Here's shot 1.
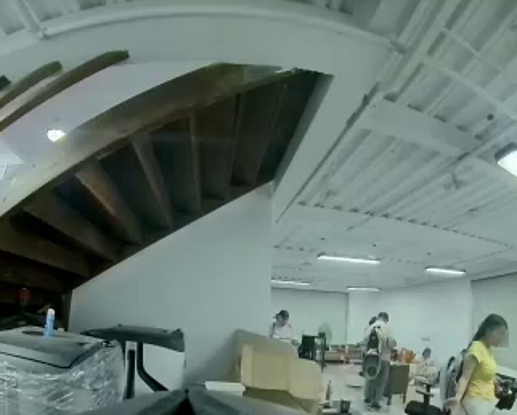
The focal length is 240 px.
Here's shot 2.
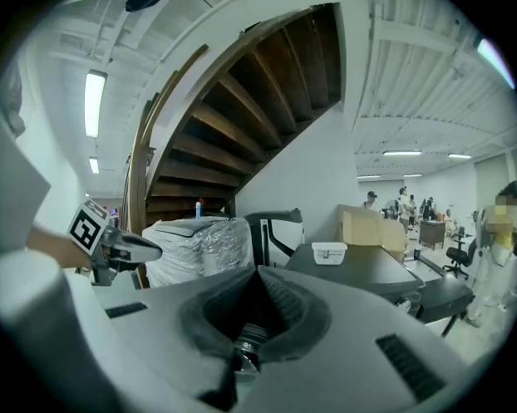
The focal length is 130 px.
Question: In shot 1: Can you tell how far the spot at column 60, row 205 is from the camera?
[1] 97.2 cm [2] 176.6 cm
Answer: 1

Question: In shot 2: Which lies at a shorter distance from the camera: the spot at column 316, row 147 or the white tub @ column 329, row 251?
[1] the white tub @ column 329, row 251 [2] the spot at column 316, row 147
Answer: 1

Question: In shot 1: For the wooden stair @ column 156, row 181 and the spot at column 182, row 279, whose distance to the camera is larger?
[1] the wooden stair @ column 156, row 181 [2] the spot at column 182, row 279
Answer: 2

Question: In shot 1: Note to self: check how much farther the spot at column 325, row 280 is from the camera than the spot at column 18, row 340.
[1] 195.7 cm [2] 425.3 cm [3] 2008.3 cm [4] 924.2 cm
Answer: 2

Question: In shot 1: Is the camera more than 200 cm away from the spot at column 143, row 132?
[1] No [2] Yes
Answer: 1

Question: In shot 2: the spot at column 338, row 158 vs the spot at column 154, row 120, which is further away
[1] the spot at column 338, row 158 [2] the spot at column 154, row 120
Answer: 1

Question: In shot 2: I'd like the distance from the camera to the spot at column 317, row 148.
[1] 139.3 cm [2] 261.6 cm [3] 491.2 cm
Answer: 1

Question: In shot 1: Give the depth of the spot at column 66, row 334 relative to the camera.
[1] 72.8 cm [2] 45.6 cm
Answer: 1

